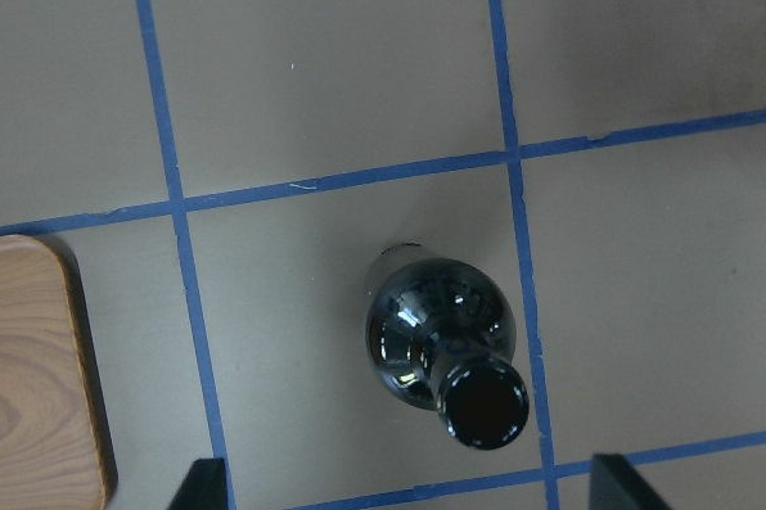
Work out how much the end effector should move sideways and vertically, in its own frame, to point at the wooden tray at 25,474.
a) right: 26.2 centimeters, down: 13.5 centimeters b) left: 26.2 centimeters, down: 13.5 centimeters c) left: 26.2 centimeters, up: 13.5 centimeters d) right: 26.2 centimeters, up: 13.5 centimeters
b)
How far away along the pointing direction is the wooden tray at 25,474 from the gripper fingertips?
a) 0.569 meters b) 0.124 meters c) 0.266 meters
c)
